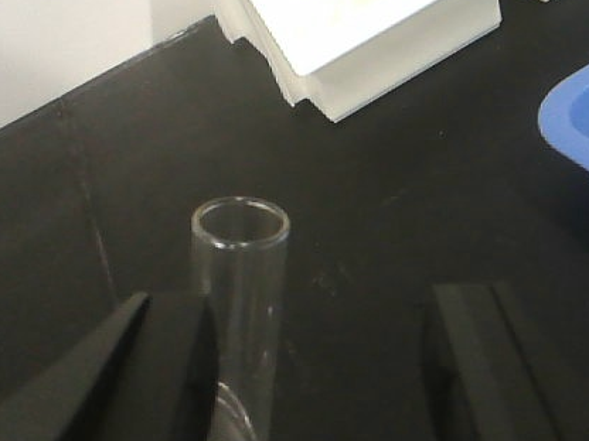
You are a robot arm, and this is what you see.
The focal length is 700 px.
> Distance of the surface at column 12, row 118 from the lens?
Approx. 24.7 in
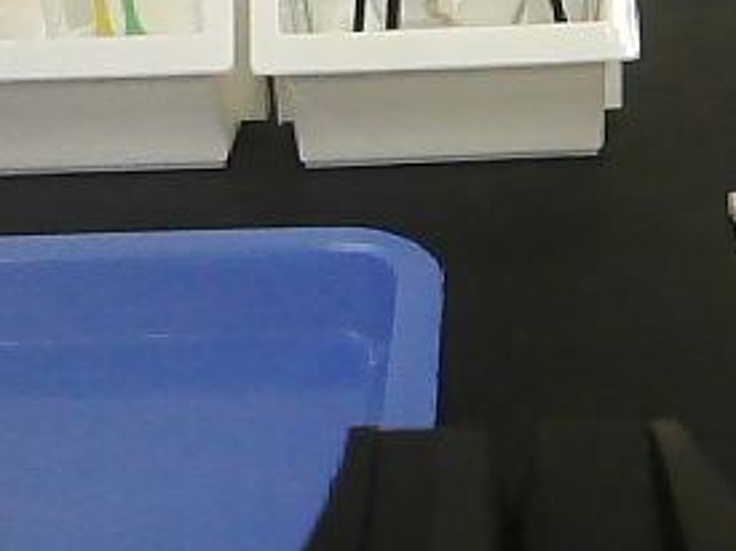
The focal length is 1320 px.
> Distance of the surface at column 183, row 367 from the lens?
Approx. 17.4 in
